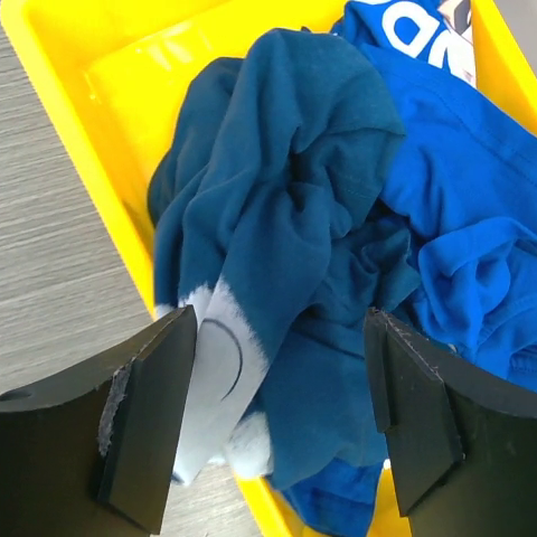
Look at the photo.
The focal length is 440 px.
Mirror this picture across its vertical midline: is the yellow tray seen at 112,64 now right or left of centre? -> Right.
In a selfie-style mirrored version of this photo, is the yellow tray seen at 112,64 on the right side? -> Yes.
